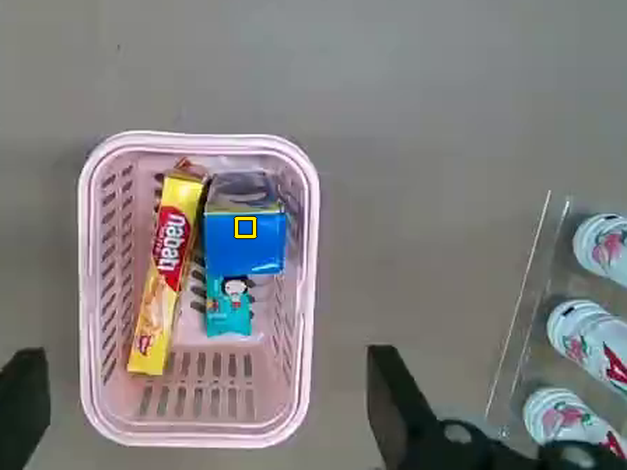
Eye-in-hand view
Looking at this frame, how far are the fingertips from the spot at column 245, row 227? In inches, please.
10.8 inches
